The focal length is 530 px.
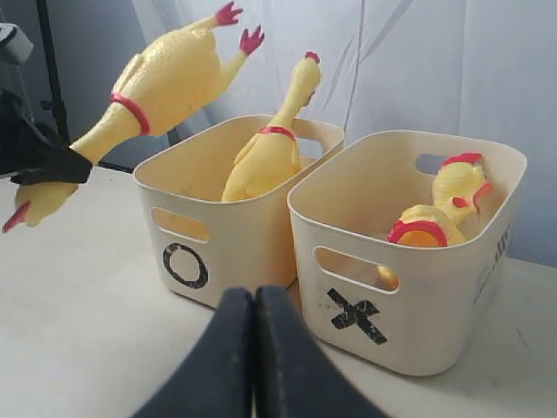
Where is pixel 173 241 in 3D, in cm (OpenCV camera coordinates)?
(-11.0, 3.4, 56.0)

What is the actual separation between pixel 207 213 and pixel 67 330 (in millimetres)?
211

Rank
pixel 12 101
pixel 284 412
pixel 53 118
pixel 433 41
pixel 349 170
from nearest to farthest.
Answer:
pixel 284 412 < pixel 12 101 < pixel 349 170 < pixel 433 41 < pixel 53 118

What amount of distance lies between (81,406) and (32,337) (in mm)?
126

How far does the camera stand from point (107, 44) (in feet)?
3.96

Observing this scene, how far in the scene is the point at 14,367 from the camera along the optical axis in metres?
0.53

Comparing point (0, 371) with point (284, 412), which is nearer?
point (284, 412)

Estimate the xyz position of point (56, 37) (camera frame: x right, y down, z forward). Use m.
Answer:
(-0.546, -0.421, 1.284)

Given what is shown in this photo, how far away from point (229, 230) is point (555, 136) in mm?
431

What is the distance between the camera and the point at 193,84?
511 mm

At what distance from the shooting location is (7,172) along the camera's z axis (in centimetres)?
41.6

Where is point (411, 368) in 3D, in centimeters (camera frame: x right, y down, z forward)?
(11.5, 13.8, 48.1)

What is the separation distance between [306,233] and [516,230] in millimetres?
413

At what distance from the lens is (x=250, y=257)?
0.53 meters

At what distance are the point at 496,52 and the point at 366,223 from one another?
262 millimetres

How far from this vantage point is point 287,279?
59.2 cm

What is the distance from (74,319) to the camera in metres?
0.59

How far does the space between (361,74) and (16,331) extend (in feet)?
1.81

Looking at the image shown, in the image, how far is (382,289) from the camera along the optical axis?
46.9 cm

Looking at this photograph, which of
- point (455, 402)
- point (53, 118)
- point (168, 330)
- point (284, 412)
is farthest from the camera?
point (53, 118)

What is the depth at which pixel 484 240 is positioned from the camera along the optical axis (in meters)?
0.44

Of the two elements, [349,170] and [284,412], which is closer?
[284,412]

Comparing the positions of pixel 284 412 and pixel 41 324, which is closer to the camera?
pixel 284 412
